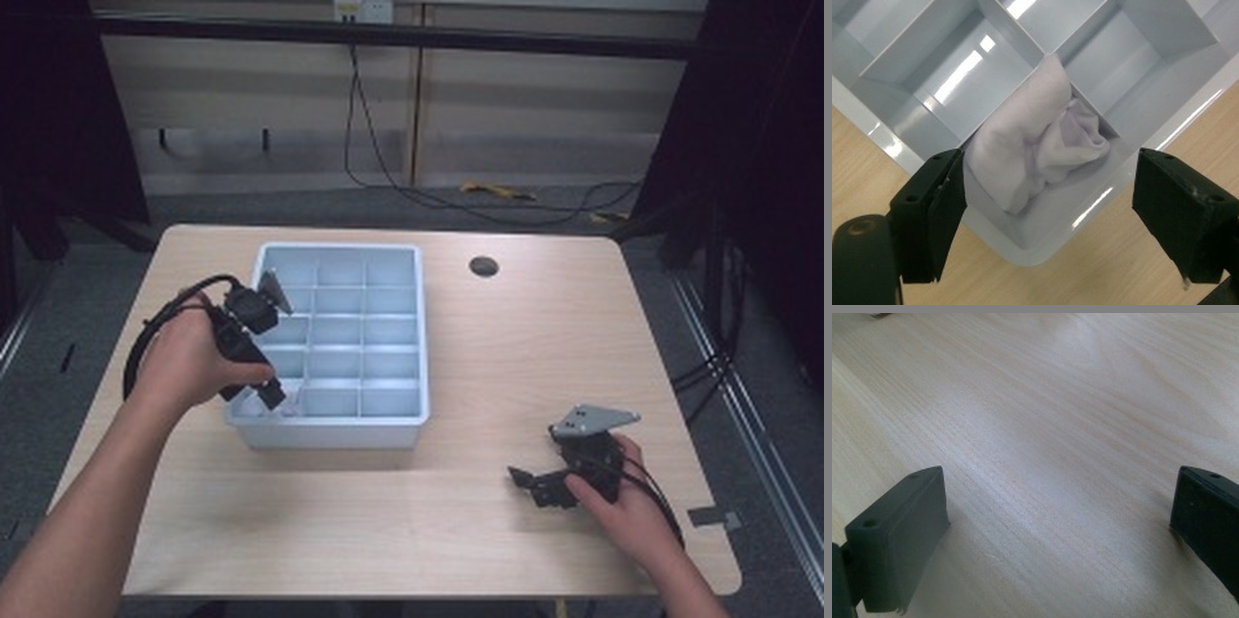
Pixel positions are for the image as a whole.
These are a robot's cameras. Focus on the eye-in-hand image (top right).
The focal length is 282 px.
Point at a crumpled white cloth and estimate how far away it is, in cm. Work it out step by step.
Position in the image: (1033, 146)
Edges: (972, 176), (1081, 101)
Span in the image = √((1081 − 972)² + (176 − 101)²) = 132 px
Physical span ≈ 7.4 cm
Depth = focal length × physical span / span in the image = 282 × 7.4 / 132 = 15.8 cm
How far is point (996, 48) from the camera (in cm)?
19.7
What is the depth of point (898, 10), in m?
0.188
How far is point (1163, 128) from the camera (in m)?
0.128
